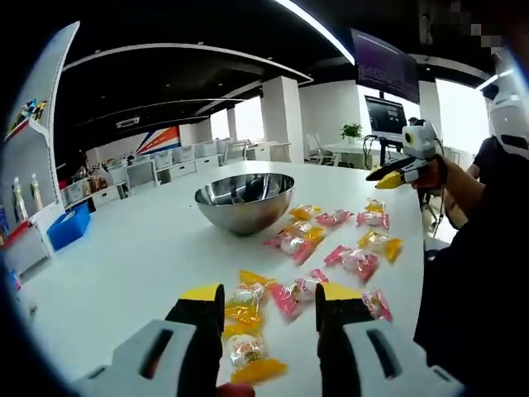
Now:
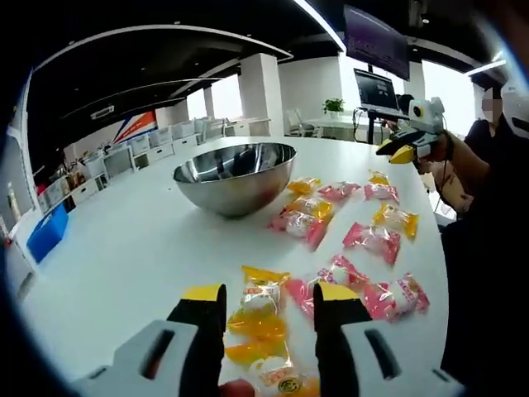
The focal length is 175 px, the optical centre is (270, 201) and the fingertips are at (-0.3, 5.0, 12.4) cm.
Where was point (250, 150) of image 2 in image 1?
[258, 180]
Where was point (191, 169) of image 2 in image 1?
[209, 192]
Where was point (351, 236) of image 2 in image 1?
[333, 256]
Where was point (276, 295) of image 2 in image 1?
[259, 293]
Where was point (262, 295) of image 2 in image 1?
[249, 291]
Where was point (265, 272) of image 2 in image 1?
[256, 276]
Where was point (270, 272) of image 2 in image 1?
[260, 277]
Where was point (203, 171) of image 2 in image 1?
[219, 195]
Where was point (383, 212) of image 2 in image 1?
[369, 238]
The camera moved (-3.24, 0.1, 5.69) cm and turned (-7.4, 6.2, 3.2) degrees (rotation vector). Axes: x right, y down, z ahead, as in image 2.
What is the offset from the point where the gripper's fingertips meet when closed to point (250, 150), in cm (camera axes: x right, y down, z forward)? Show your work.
Same point in image 1: (258, 180)
Lens distortion: too large to triangulate
Depth by eye ≈ 33.0 cm
Right of the camera ≈ -4.0 cm
Down from the camera ≈ -9.9 cm
Offset = (right, down, depth) - fingertips = (-4.0, -9.9, 33.0) - (-0.3, 5.0, 12.4) = (-3.7, -14.9, 20.6) cm
Would the fingertips close on that exact spot? no
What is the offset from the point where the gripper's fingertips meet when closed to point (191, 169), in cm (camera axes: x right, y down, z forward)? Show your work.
Same point in image 1: (209, 192)
Lens distortion: small
Corrected for the turn = (209, 192) rotated by (7.4, -6.2, -3.2) degrees = (185, 172)
Parallax in x = 185 - 191 = -6 px, too small to triangulate
Depth by eye ≈ 28.7 cm
Right of the camera ≈ -14.2 cm
Down from the camera ≈ -5.8 cm
Offset = (right, down, depth) - fingertips = (-14.2, -5.8, 28.7) - (-0.3, 5.0, 12.4) = (-13.9, -10.8, 16.3) cm
Would the fingertips close on that exact spot? no
